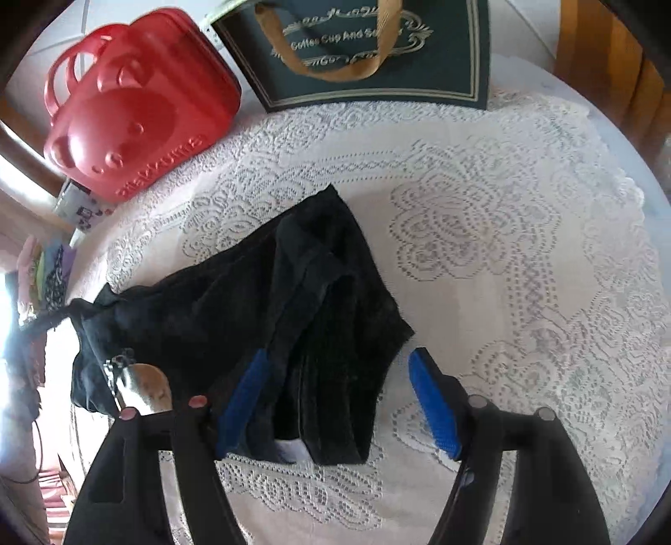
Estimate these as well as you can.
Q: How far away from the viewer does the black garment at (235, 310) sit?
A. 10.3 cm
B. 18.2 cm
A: B
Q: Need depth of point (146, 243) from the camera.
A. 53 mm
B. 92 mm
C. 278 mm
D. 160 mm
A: C
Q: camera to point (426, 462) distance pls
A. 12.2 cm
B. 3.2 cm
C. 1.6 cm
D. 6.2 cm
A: A
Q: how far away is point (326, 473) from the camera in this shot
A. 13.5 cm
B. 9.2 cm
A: A
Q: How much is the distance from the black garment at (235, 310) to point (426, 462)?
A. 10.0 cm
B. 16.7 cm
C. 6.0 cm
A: B
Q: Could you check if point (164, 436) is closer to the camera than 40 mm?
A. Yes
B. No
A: B
